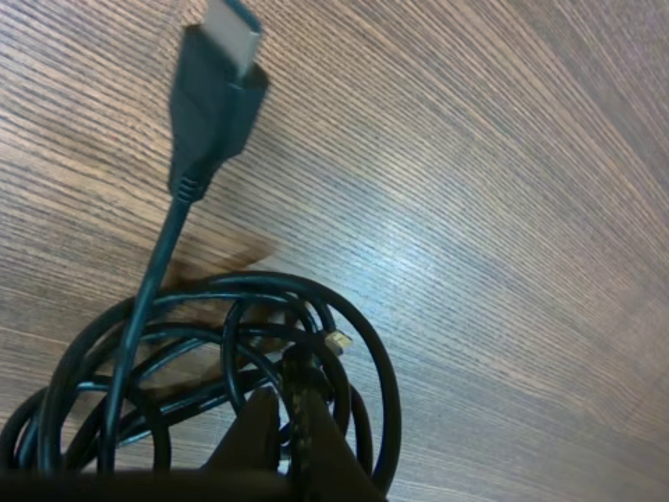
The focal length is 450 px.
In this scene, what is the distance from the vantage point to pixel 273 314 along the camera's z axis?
18.8 centimetres

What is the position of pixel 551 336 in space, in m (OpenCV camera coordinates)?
(0.136, 0.054, 0.298)

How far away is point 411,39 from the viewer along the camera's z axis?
180mm

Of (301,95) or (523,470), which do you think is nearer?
(301,95)

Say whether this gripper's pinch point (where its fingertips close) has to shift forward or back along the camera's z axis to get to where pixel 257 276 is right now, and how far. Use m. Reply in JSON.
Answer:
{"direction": "forward", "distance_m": 0.076}

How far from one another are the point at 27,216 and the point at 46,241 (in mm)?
10

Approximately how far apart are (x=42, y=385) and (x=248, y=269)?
0.292 ft

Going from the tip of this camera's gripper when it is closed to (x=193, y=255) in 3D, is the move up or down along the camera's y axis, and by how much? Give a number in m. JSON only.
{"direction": "up", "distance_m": 0.032}

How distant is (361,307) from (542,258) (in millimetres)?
117

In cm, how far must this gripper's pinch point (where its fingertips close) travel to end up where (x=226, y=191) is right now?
9.6

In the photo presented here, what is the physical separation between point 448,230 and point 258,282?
4.01 inches

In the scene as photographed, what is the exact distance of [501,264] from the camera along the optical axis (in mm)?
251

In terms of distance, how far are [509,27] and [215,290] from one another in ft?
0.542

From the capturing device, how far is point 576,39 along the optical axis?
0.219m

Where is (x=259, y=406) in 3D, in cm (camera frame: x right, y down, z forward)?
(-1.4, 2.8, 8.1)

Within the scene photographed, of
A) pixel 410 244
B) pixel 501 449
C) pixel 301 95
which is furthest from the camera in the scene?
pixel 501 449

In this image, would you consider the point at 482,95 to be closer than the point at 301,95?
No

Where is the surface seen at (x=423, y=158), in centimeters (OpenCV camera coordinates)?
(3.8, -4.1, 20.2)

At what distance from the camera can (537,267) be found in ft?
0.874

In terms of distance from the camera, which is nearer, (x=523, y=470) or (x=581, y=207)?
(x=581, y=207)

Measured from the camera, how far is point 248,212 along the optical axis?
0.568 ft

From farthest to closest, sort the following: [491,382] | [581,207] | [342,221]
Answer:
[491,382] → [581,207] → [342,221]

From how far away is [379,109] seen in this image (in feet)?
0.605

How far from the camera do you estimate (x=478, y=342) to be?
26.7 centimetres

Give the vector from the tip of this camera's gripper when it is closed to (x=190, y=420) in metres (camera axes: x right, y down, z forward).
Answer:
(-0.054, 0.041, 0.100)

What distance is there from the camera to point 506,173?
0.751 feet
